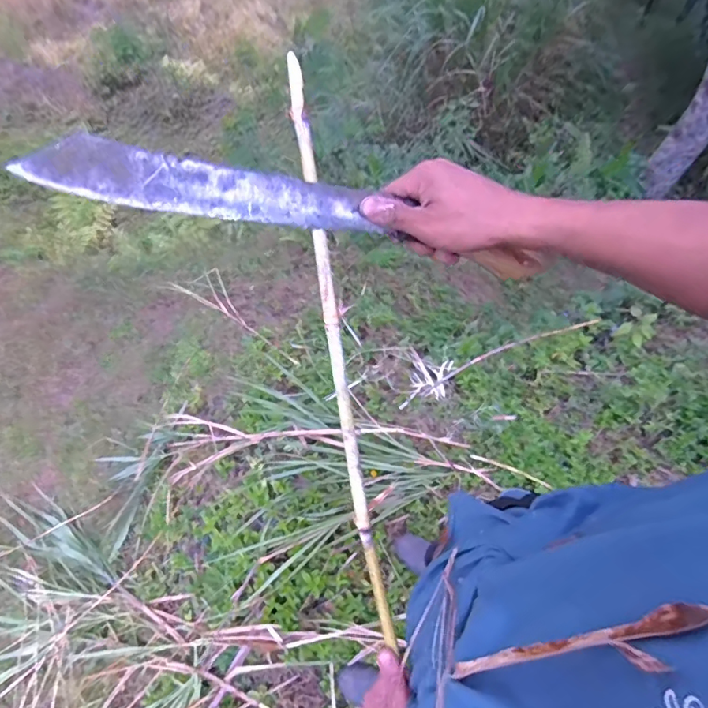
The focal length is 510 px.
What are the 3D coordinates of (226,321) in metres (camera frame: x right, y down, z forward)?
(-0.628, -0.156, 2.475)

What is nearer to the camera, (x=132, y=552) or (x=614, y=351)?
(x=614, y=351)

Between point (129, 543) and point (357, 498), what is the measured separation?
2.081m

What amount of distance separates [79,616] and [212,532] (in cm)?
99.8

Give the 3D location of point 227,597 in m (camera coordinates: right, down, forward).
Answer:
(-0.364, 0.701, 1.412)

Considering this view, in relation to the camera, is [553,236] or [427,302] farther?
[427,302]

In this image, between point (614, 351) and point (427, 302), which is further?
point (427, 302)

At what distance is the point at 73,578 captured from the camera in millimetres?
2238

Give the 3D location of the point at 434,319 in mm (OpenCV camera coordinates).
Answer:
(431, -183, 2763)

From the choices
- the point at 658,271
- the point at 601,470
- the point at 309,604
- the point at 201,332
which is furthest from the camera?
the point at 201,332

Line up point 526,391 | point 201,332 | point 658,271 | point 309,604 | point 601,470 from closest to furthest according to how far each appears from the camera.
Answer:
point 658,271 → point 309,604 → point 601,470 → point 526,391 → point 201,332

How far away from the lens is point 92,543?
2323mm

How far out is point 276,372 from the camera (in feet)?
6.500

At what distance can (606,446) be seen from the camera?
1626mm

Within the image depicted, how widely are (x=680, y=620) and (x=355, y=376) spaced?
167.9cm

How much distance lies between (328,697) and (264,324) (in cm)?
155.1

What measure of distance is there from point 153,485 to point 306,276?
127.7 cm

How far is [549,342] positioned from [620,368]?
25.3 cm

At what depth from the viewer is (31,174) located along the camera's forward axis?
1.263 feet

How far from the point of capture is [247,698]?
1.266 m

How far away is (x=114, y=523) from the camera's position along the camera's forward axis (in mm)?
2329

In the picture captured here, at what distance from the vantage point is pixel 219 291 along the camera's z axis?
8.826 feet

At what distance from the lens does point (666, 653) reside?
0.671ft
